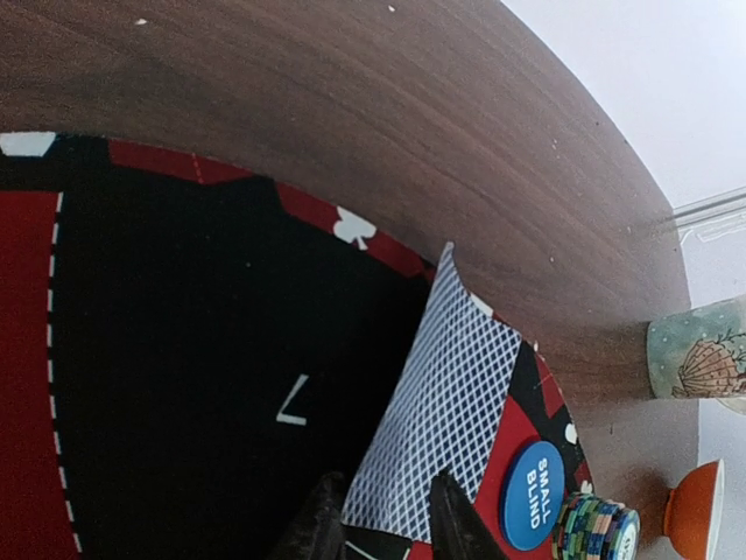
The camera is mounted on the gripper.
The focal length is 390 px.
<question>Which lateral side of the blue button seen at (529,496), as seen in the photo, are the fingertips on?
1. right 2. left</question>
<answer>2. left</answer>
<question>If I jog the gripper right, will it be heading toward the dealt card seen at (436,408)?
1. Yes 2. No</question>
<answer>1. Yes</answer>
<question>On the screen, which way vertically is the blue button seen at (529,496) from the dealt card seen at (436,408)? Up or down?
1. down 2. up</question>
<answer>1. down</answer>
